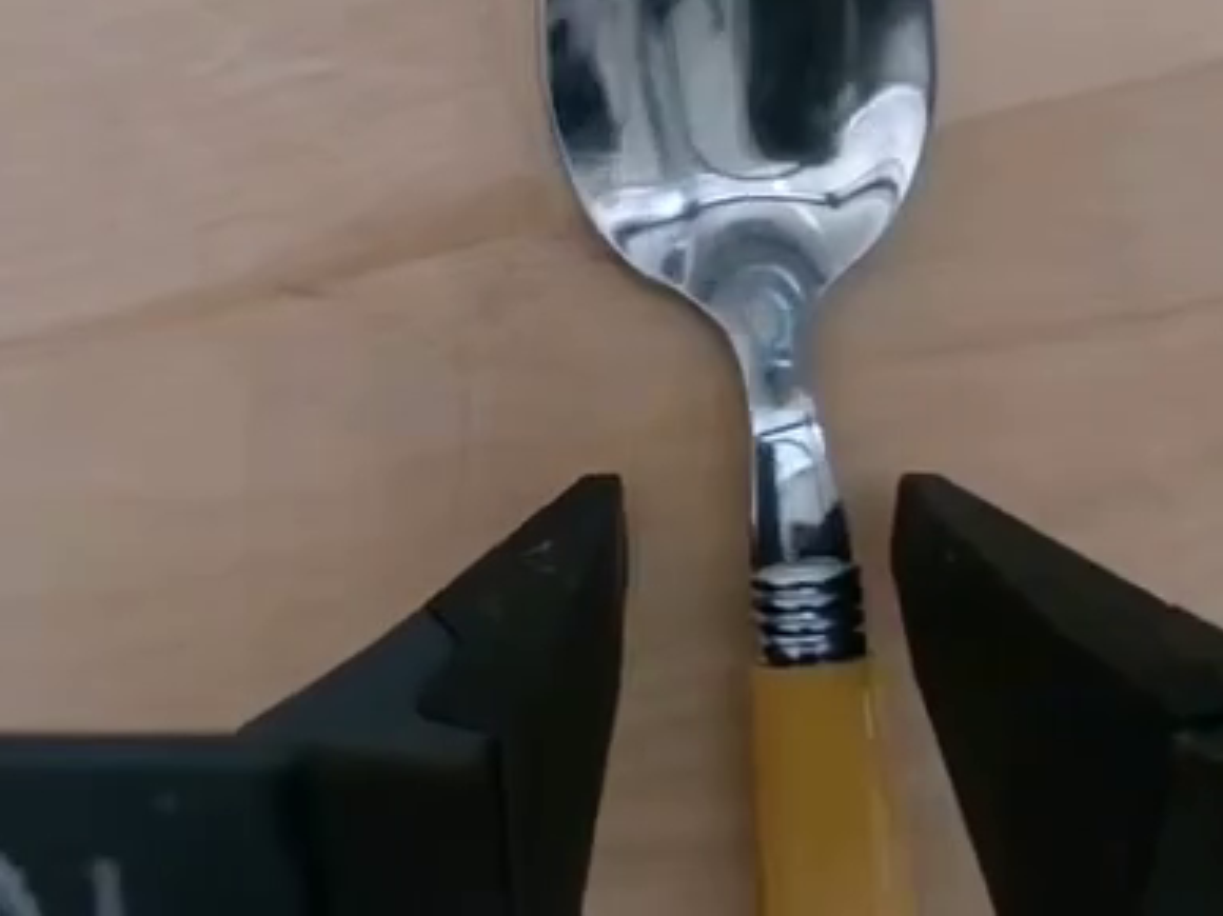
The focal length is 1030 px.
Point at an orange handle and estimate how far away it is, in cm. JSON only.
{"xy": [832, 870], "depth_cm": 9.8}
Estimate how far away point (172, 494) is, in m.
0.103
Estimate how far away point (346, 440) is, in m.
0.105
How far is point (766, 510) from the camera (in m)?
0.100
